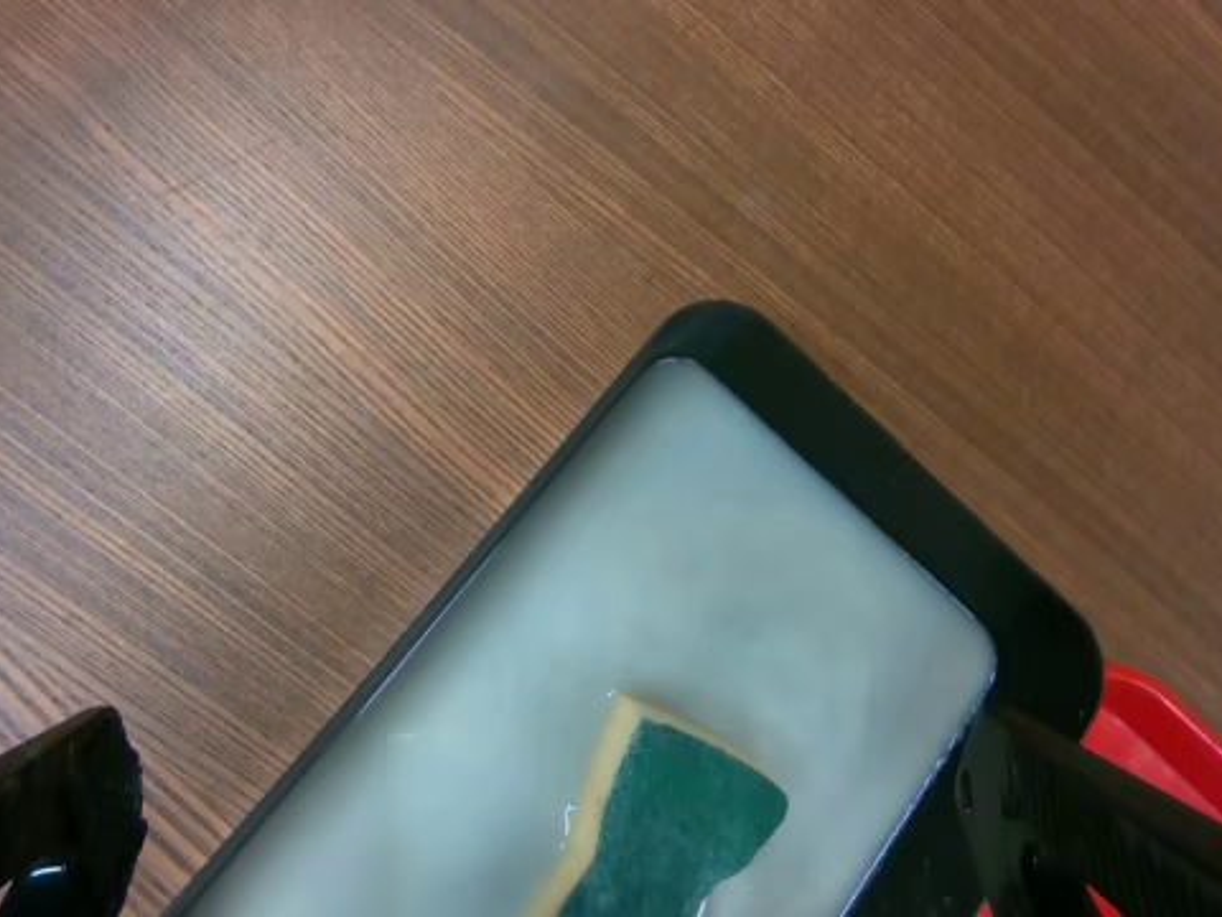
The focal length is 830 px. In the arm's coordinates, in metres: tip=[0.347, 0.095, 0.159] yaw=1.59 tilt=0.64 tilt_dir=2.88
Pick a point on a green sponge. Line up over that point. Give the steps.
Green sponge: at (683, 811)
Spot straight below the gripper: (437, 646)
Gap right in the image: about 0.071 m
Gap up in the image: about -0.045 m
Image right, in the arm's axes = (cos(yaw), sin(yaw)) = (cos(1.59), sin(1.59)) = (-0.019, 1.000)
Image up, in the arm's axes = (-sin(yaw), cos(yaw)) = (-1.000, -0.019)
Move = gap right * image right + gap up * image up = 0.071 * (-0.019, 1.000) + (-0.045) * (-1.000, -0.019) = (0.044, 0.072) m
Target = tip + move = (0.347, 0.095) + (0.044, 0.072) = (0.391, 0.167) m
Length of the move = sqrt(0.044^2 + 0.072^2) = 0.084 m
Lined up to begin with (within 0.02 m)? 0.084 >= 0.02, so no
